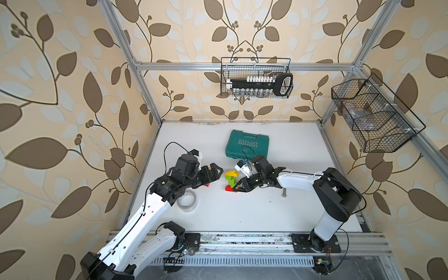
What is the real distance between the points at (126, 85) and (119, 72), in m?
0.08
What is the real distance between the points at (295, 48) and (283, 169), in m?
0.62
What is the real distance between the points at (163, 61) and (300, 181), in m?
0.90
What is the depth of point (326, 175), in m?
0.53
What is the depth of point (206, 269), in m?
0.70
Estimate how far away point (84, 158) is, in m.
0.65
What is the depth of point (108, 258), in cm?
39.2
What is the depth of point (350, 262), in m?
0.71
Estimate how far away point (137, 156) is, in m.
1.00
